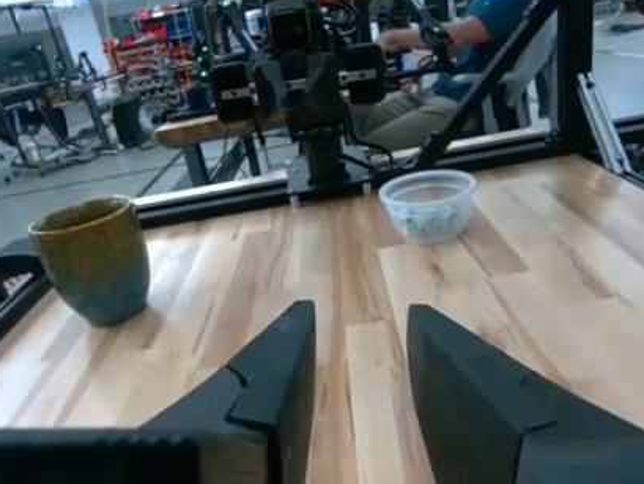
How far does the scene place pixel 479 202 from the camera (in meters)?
0.642

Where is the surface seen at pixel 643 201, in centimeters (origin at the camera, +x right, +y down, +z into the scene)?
(35.5, -4.5, 56.0)

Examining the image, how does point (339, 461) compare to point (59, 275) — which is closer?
point (339, 461)

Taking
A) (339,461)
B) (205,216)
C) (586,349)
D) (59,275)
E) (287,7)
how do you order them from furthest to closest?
(205,216) > (287,7) > (59,275) > (586,349) > (339,461)

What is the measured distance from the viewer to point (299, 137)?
0.744 meters

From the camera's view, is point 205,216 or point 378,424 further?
point 205,216

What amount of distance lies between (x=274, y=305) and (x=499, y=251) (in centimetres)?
23.4

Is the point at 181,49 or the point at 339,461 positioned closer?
the point at 339,461

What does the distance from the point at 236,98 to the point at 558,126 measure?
461mm

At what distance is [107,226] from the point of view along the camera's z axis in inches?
19.05

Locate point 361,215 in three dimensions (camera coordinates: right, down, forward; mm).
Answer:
(52, -35, 678)

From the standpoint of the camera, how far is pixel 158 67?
4820 millimetres

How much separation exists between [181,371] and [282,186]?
0.429 m

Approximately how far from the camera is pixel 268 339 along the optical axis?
86 millimetres

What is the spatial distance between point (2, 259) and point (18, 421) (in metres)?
0.314

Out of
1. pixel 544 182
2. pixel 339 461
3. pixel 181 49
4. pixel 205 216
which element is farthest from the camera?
pixel 181 49

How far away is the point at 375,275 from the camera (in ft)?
1.718

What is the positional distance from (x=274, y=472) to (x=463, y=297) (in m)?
0.412

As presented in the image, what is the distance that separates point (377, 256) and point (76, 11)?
5.331m

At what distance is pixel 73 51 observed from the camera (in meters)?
4.921

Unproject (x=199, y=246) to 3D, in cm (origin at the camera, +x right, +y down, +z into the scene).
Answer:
(-16.5, 0.6, 68.5)

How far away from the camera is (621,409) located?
12.22 inches

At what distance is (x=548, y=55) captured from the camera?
2.624 ft
